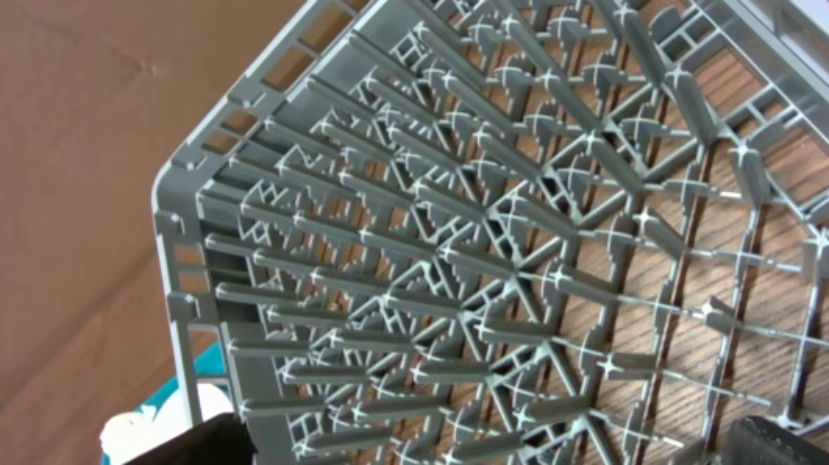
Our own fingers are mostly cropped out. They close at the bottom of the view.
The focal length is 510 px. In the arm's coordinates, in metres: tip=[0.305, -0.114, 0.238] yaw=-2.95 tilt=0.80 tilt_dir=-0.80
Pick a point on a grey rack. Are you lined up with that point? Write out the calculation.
Grey rack: at (358, 202)
Spot straight below the gripper: (688, 394)
Gap right in the picture ≈ -0.273 m
Gap up in the picture ≈ 0.163 m
Picture right, in the arm's axes = (cos(yaw), sin(yaw)) = (cos(-2.95), sin(-2.95)) = (-0.982, -0.190)
Picture up, in the arm's axes = (-sin(yaw), cos(yaw)) = (0.190, -0.982)
Move = gap right × picture right + gap up × picture up = -0.273 × (-0.982, -0.190) + 0.163 × (0.190, -0.982) = (0.299, -0.108) m
Goal = tip + move = (0.305, -0.114) + (0.299, -0.108) = (0.604, -0.222) m
Distance to move = √(0.299² + (-0.108)²) = 0.318 m
Lined up (within 0.02 m)? 0.318 ≥ 0.02, so no
